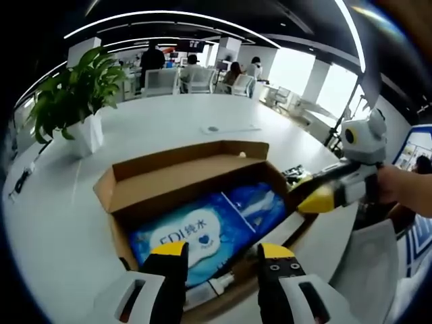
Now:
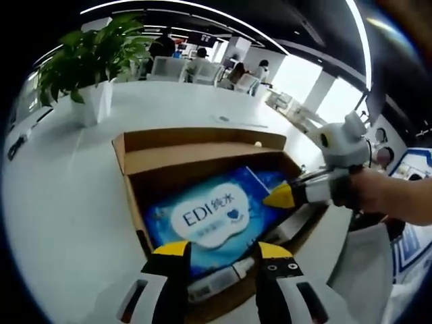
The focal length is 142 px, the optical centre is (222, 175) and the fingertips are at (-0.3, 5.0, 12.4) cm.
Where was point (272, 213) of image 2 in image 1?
[244, 236]
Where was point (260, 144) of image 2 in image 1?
[244, 155]
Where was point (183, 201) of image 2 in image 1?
[161, 226]
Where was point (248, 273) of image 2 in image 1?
[225, 289]
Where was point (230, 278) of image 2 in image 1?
[207, 294]
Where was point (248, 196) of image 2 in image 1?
[220, 220]
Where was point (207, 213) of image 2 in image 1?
[181, 238]
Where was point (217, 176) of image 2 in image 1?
[191, 202]
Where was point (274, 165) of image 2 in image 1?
[259, 175]
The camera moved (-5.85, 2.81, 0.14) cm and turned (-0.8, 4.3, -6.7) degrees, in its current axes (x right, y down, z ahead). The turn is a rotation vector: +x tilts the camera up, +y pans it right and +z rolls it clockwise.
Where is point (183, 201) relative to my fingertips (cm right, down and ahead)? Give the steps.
Same point in image 1: (161, 226)
Lens distortion: too large to triangulate
Depth by eye ~ 17.8 cm
Right of the camera ~ -5.2 cm
Down from the camera ~ 3.4 cm
Offset = (right, down, depth) - fingertips = (-5.2, 3.4, 17.8) - (-0.3, 5.0, 12.4) = (-4.9, -1.6, 5.4) cm
Between the fingers? no
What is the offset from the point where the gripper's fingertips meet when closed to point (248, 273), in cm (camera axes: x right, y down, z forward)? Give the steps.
Same point in image 1: (225, 289)
Lens distortion: too large to triangulate
Depth by eye ~ 15.5 cm
Right of the camera ~ 3.3 cm
Down from the camera ~ 13.0 cm
Offset = (right, down, depth) - fingertips = (3.3, 13.0, 15.5) - (-0.3, 5.0, 12.4) = (3.6, 8.0, 3.1) cm
Between the fingers? no
